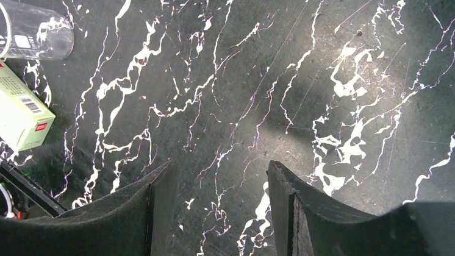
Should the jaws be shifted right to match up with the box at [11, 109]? no
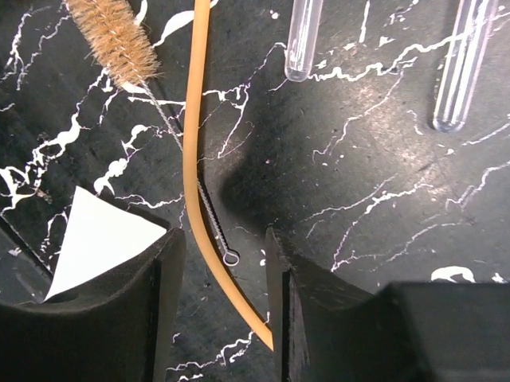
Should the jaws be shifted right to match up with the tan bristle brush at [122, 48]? no
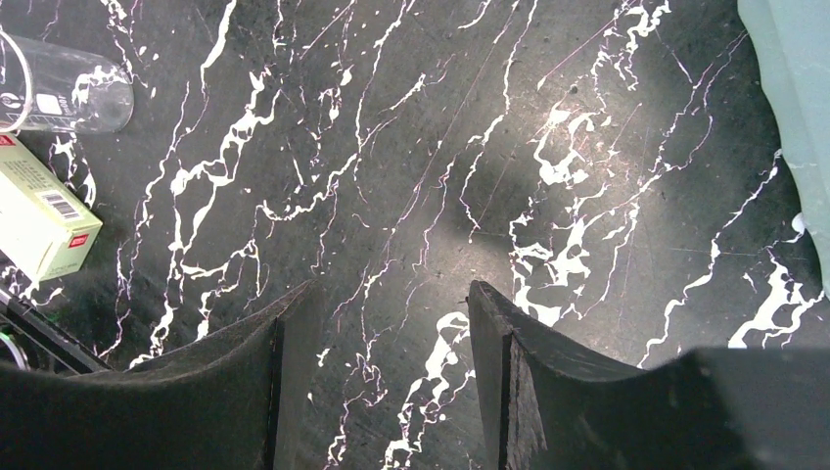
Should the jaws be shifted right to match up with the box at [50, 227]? no
